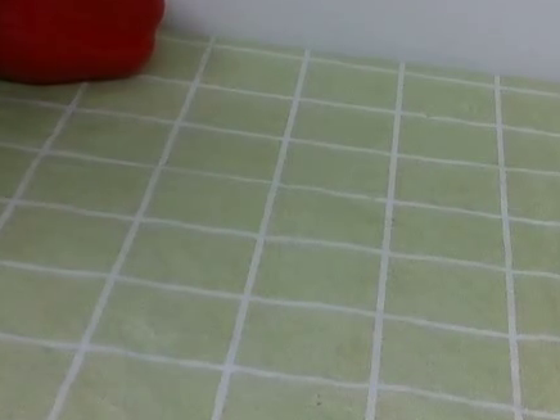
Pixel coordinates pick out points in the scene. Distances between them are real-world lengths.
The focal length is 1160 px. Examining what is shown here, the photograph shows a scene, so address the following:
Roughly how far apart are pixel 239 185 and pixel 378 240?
0.067 m

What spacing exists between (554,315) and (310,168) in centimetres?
13.1

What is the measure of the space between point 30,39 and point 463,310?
9.35 inches

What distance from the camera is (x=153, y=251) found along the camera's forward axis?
439mm

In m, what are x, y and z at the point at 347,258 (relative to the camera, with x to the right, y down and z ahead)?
(0.026, 0.019, 0.443)

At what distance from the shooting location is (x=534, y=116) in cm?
56.0

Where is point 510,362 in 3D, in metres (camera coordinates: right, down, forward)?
(0.079, 0.052, 0.393)

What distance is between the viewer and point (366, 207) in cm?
47.7

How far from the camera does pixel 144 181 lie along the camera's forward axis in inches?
18.99

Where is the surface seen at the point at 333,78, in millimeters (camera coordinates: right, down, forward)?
(27, -65, 580)

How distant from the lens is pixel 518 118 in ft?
1.826

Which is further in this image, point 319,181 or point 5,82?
point 5,82

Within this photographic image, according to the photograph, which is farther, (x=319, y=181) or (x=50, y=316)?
(x=319, y=181)

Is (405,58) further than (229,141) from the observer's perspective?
Yes

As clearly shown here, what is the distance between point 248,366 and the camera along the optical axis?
0.383 metres

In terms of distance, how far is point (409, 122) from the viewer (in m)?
0.546

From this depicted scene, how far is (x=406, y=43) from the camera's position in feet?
1.954

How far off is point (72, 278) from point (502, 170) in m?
0.200

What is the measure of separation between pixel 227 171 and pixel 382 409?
0.522 ft

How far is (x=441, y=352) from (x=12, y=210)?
0.583 feet

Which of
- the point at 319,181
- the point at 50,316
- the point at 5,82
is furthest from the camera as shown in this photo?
the point at 5,82

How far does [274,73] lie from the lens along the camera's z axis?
582 millimetres

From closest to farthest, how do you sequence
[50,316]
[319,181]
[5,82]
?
[50,316], [319,181], [5,82]
